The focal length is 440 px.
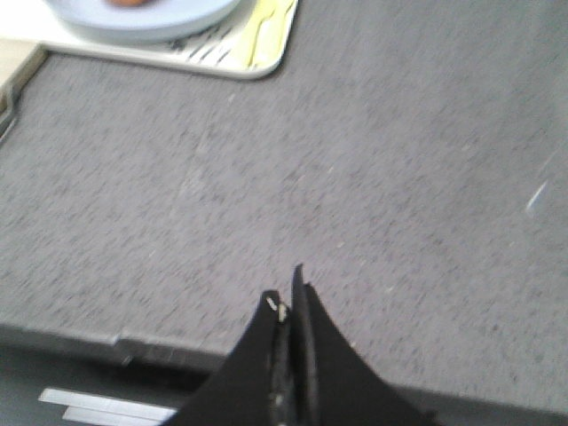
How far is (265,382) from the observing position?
0.072 metres

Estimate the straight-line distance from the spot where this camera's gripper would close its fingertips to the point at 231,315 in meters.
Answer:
0.167

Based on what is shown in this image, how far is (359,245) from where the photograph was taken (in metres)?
0.312

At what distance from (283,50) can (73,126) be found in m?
0.210

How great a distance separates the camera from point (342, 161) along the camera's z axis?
14.27 inches

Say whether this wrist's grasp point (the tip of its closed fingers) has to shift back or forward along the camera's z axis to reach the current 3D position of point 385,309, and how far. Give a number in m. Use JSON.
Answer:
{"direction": "forward", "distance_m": 0.167}

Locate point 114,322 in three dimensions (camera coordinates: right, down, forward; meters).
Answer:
(-0.102, 0.074, 0.270)

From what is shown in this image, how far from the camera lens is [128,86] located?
40.6 cm

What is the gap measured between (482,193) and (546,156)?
3.17 inches

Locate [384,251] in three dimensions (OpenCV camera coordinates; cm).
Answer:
(7.3, 3.5, 31.0)

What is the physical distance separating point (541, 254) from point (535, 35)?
0.303 meters

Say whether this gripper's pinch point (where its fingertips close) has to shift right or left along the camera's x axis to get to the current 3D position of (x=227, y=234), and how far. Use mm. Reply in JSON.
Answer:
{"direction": "left", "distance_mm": 41}

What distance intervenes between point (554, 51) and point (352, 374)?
0.529 m

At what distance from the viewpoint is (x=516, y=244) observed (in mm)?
319

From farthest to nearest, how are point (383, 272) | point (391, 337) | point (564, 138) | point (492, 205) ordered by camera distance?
point (564, 138)
point (492, 205)
point (383, 272)
point (391, 337)

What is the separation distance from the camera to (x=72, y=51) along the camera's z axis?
1.405ft

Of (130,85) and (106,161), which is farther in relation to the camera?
(130,85)

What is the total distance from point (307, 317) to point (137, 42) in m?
0.421

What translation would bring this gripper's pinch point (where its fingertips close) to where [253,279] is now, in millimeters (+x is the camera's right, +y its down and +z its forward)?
(-22, 19, 175)

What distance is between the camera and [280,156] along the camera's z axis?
0.361m

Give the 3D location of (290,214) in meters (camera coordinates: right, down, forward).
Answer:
(0.007, 0.009, 0.326)

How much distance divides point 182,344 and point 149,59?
281 millimetres

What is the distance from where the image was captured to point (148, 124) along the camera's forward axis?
37.6 centimetres

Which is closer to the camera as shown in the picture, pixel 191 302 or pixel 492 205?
pixel 191 302

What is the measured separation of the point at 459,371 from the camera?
0.261 m

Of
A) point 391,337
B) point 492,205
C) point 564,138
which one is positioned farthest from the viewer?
point 564,138

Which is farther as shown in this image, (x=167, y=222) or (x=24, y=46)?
(x=24, y=46)
